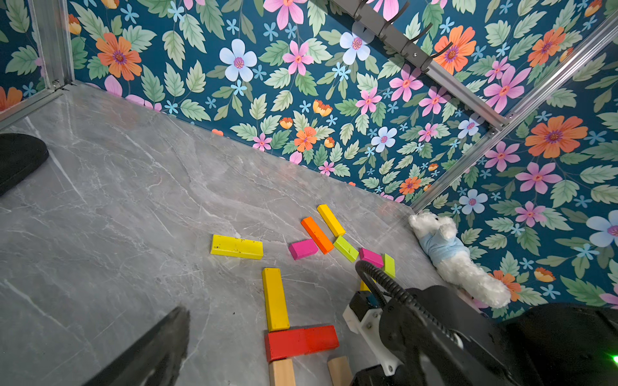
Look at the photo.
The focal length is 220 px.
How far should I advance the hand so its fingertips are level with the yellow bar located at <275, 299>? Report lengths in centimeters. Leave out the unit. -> 17.1
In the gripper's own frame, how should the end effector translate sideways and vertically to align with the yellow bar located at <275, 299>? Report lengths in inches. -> left by 1.4, down by 8.1
